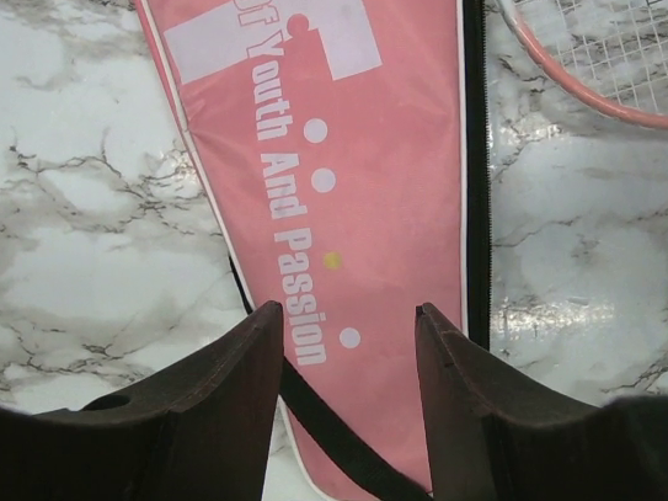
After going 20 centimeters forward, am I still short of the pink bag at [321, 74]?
Nope
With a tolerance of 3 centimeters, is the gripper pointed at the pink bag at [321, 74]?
Yep
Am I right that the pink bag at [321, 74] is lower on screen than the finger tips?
Nope
